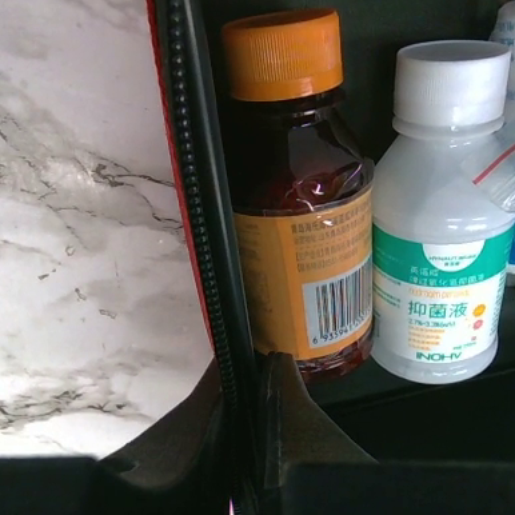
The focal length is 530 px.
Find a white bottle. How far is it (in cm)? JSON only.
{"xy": [442, 239], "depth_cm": 14.3}
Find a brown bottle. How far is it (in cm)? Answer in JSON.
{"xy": [299, 172], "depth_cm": 12.7}
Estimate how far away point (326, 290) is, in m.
0.143
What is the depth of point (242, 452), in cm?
10.0
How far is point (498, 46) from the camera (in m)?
0.132
